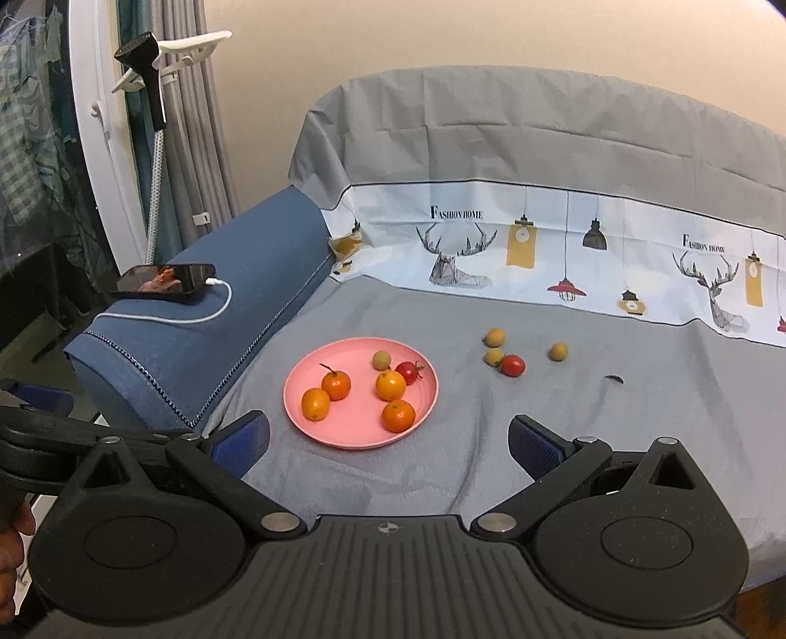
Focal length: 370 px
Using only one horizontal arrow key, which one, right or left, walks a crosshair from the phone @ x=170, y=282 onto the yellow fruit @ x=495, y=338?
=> Right
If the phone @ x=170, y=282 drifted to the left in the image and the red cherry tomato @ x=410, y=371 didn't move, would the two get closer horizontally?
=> No
